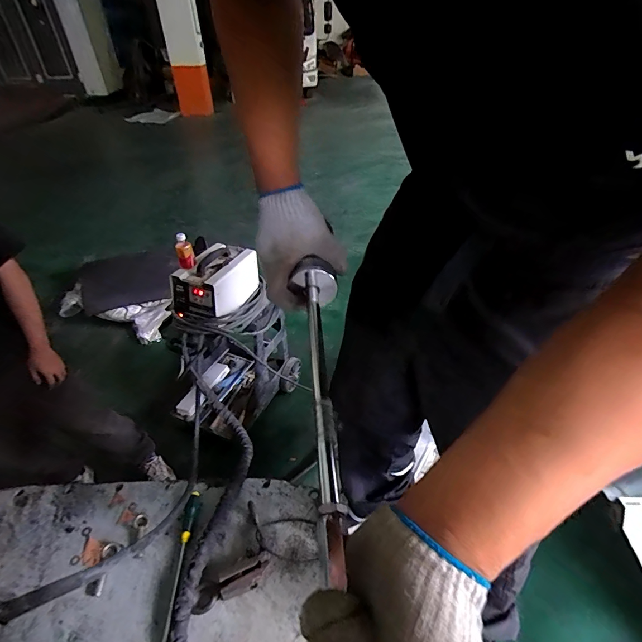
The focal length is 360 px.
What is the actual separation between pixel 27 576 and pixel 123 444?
2.125 ft

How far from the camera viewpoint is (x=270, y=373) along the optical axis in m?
1.735

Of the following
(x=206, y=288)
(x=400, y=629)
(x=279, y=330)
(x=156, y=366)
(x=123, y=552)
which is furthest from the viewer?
(x=156, y=366)

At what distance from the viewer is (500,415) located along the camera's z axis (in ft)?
0.818

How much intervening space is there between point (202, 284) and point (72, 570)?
2.970 ft

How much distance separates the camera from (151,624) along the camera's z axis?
32.16 inches

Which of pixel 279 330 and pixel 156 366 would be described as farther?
pixel 156 366

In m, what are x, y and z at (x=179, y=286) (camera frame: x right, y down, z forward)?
(-0.548, -0.133, 1.385)

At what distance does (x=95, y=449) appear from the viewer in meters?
1.456

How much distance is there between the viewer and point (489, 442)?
0.783 ft

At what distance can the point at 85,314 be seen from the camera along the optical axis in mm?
2440

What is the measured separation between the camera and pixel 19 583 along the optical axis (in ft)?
2.888

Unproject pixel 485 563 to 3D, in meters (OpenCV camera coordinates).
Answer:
(0.095, 0.140, 0.206)

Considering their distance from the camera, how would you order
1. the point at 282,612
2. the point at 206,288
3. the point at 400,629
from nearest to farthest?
the point at 400,629
the point at 282,612
the point at 206,288

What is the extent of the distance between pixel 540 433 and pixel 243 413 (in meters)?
1.619

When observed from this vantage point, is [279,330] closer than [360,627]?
No

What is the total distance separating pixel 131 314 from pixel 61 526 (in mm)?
1623

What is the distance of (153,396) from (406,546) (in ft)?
5.741

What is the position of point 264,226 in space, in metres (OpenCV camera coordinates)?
(-0.068, -0.113, 0.430)

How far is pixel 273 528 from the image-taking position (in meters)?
0.961

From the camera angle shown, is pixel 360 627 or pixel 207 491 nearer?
pixel 360 627

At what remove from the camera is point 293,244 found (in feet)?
1.407

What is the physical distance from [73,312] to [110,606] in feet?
6.878
